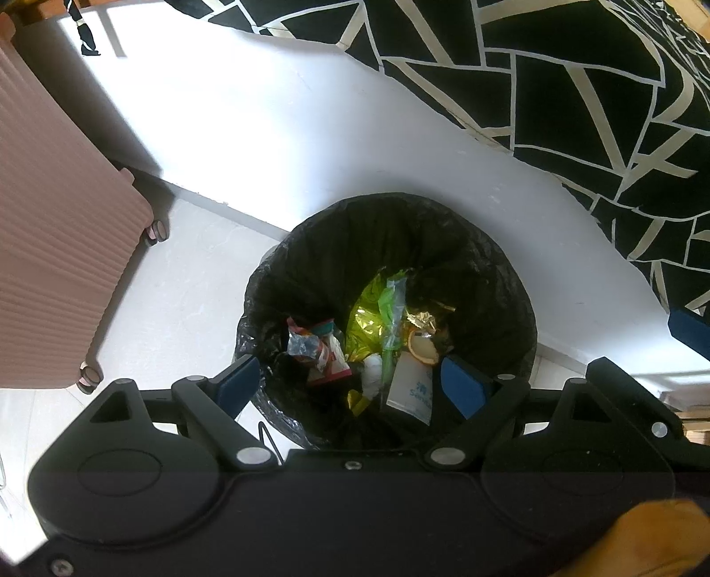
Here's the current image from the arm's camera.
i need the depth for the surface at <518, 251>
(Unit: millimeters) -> 373
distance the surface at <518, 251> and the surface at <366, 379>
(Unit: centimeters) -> 25.3
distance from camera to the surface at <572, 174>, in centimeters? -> 19.0
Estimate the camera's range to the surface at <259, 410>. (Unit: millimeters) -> 273
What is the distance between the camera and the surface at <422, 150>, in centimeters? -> 29.6
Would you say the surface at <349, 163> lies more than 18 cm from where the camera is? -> Yes
